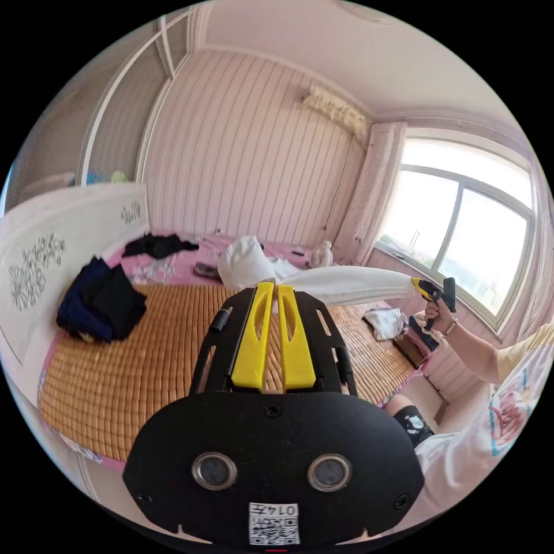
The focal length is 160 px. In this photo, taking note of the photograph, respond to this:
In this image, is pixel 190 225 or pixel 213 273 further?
pixel 190 225

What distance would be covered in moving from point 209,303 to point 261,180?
1455mm

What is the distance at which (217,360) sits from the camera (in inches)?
2.60

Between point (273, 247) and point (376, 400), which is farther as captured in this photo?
point (273, 247)

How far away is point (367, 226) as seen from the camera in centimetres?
177.8

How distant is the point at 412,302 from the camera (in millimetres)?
1361

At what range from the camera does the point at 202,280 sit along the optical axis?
2.745ft

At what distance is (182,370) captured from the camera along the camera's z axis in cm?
38.6

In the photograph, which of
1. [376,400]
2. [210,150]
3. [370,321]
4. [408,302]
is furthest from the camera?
[408,302]

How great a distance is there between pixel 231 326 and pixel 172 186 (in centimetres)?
182.6

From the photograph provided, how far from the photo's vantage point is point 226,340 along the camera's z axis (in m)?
0.075

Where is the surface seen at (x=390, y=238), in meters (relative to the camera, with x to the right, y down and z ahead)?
(1.426, -0.576, 1.756)

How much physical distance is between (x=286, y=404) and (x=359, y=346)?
2.570 ft

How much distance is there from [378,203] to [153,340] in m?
2.304

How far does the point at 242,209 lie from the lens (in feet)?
5.354

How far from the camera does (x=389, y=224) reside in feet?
5.802

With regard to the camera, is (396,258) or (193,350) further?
(396,258)

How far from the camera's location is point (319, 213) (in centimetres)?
197.9

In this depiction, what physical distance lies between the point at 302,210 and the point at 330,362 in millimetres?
2048

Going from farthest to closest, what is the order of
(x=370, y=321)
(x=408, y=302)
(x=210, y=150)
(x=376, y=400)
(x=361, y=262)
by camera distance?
(x=361, y=262) > (x=408, y=302) > (x=210, y=150) > (x=370, y=321) > (x=376, y=400)

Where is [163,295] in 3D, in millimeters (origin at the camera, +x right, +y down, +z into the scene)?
(-534, 59, 636)

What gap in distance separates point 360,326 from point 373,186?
5.968 ft

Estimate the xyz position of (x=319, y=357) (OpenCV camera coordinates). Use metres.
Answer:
(0.019, 0.035, 0.070)
